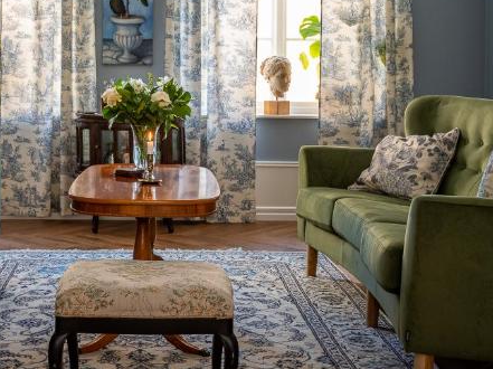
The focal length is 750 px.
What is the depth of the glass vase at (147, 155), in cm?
328.9
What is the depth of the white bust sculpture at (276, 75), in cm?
554.3
